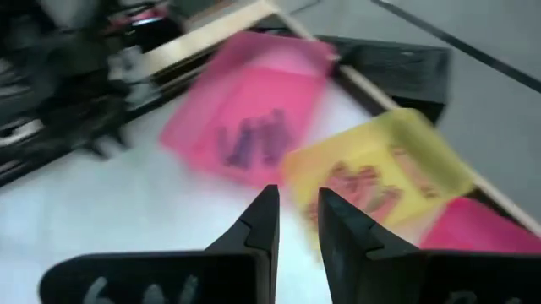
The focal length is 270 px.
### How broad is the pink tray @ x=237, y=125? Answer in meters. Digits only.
0.190

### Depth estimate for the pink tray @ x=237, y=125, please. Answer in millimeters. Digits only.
458

